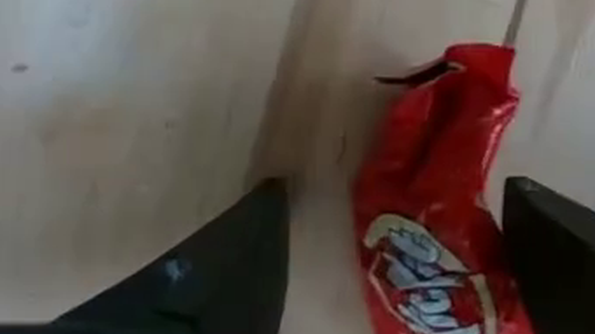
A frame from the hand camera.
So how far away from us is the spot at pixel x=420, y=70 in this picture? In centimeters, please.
Estimated at 10.4 cm.
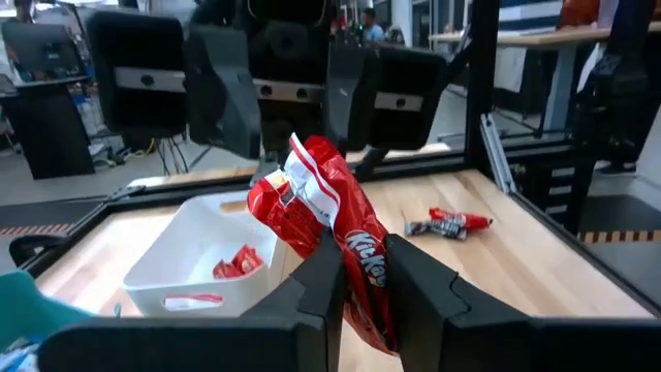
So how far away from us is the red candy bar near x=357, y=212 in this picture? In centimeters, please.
Estimated at 10.2 cm.
